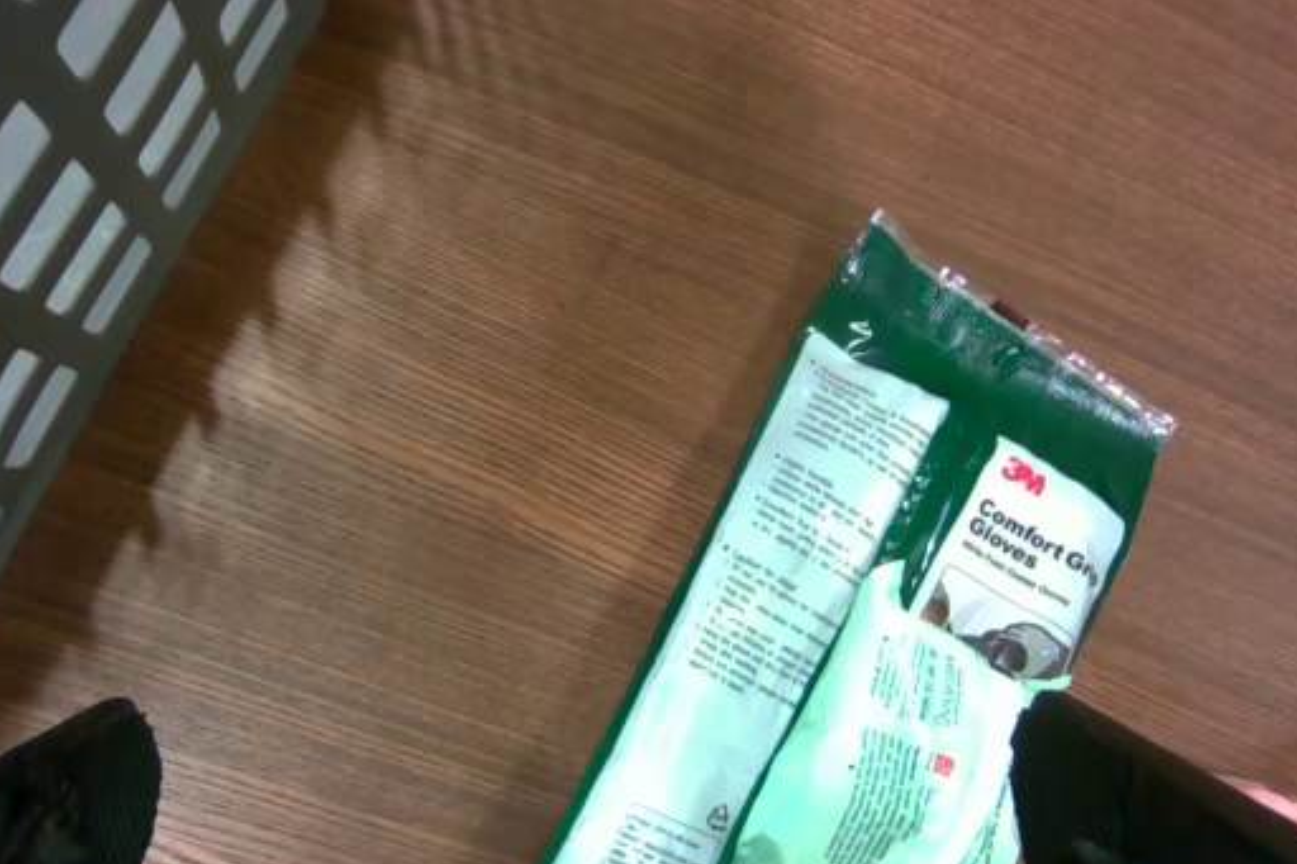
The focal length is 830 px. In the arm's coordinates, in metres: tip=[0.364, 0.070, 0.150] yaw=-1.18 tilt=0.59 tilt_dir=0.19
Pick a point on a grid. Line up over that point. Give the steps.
Grid: at (13, 130)
Where the gripper would land: (513, 625)
Error right in the picture: about -0.090 m
Error up in the picture: about 0.090 m
Picture right, in the arm's axes = (cos(yaw), sin(yaw)) = (cos(-1.18), sin(-1.18)) = (0.381, -0.925)
Picture up, in the arm's axes = (-sin(yaw), cos(yaw)) = (0.925, 0.381)
Move = error right * picture right + error up * picture up = -0.090 * (0.381, -0.925) + 0.090 * (0.925, 0.381) = (0.049, 0.118) m
Target = tip + move = (0.364, 0.070) + (0.049, 0.118) = (0.413, 0.188) m
Length of the move = sqrt(0.049^2 + 0.118^2) = 0.128 m
Lined up already (within 0.02 m)? 0.128 >= 0.02, so no
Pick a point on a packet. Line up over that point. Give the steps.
Packet: at (892, 475)
Where the gripper would land: (513, 625)
Error right in the picture: about 0.120 m
Error up in the picture: about 0.049 m
Picture right, in the arm's axes = (cos(yaw), sin(yaw)) = (cos(-1.18), sin(-1.18)) = (0.381, -0.925)
Picture up, in the arm's axes = (-sin(yaw), cos(yaw)) = (0.925, 0.381)
Move = error right * picture right + error up * picture up = 0.120 * (0.381, -0.925) + 0.049 * (0.925, 0.381) = (0.091, -0.092) m
Target = tip + move = (0.364, 0.070) + (0.091, -0.092) = (0.455, -0.022) m
Length of the move = sqrt(0.091^2 + (-0.092)^2) = 0.129 m
Lined up already (within 0.02 m)? 0.129 >= 0.02, so no
